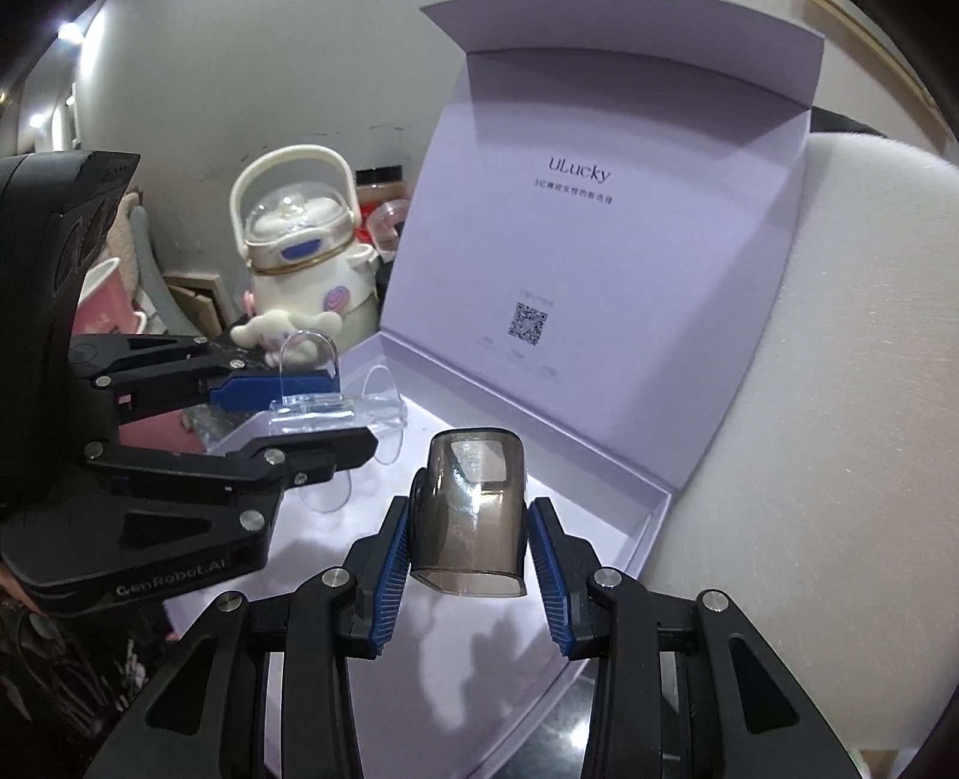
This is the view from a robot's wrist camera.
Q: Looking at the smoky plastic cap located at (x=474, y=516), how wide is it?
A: Around 3.2 centimeters, I'd say.
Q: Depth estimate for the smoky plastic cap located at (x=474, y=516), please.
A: Around 9.4 centimeters.
